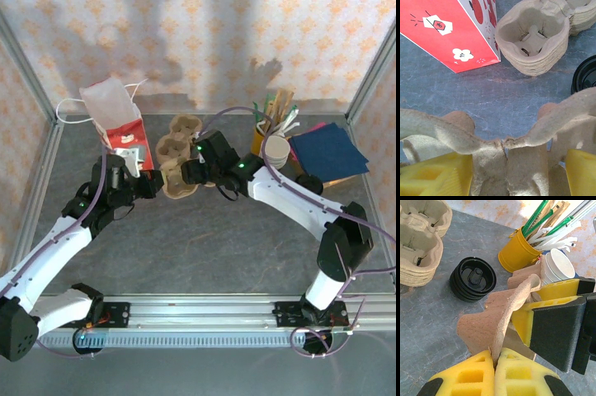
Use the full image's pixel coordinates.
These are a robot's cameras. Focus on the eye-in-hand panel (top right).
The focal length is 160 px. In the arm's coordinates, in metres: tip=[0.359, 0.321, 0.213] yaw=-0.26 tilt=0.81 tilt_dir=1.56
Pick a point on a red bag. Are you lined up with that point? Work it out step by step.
Red bag: at (440, 28)
Going straight down, the gripper lands at: (520, 156)
Error right in the picture ≈ -0.132 m
Error up in the picture ≈ 0.170 m
Picture right, in the arm's axes = (cos(yaw), sin(yaw)) = (cos(-0.26), sin(-0.26)) = (0.966, -0.257)
Picture up, in the arm's axes = (-sin(yaw), cos(yaw)) = (0.257, 0.966)
Move = error right * picture right + error up * picture up = -0.132 * (0.966, -0.257) + 0.170 * (0.257, 0.966) = (-0.084, 0.198) m
Target = tip + move = (0.359, 0.321) + (-0.084, 0.198) = (0.275, 0.519) m
Length of the move = sqrt((-0.084)^2 + 0.198^2) = 0.215 m
Lined up (within 0.02 m)? 0.215 >= 0.02, so no
